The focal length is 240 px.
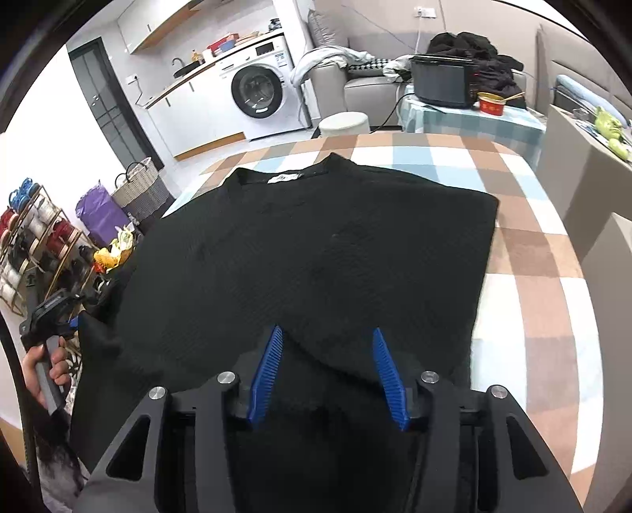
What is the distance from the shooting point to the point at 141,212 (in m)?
1.284

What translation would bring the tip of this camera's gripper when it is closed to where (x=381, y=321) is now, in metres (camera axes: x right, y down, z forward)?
(0.042, 0.002, 0.059)

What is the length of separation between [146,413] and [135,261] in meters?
0.475

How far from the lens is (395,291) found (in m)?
0.203

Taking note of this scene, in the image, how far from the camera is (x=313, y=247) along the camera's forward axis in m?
0.263

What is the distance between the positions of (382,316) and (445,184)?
0.234 meters

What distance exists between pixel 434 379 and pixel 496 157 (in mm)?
441

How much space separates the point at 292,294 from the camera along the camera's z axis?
230 millimetres

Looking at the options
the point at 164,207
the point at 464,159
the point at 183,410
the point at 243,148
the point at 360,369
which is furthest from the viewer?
the point at 243,148

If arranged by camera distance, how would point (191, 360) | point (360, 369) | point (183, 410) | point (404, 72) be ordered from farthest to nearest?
point (404, 72) > point (191, 360) > point (360, 369) > point (183, 410)

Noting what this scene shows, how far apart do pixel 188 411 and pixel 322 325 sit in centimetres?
14.4

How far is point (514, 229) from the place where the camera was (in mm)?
230

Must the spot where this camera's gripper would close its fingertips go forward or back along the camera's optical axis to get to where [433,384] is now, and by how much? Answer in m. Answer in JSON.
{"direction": "back", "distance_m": 0.059}

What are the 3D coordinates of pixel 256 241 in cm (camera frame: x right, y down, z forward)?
(-9.2, -4.1, 29.9)

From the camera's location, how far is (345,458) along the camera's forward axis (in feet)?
0.430

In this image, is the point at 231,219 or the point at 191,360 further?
the point at 231,219

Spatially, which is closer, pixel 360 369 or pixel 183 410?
pixel 183 410

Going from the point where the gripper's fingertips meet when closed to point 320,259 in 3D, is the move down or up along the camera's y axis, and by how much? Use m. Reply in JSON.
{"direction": "up", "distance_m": 0.051}

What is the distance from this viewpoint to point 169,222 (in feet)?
1.405

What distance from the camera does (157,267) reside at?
0.341 meters

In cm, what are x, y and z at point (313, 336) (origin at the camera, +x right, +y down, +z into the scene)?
(-1.1, 5.2, 19.4)

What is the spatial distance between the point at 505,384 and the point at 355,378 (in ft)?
0.425

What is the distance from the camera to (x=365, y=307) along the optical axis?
20.0cm

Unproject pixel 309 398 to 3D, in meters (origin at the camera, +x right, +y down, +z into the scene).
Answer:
(-0.013, 0.093, 0.162)

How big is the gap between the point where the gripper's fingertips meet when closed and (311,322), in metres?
0.076

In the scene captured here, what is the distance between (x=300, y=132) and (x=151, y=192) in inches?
52.51
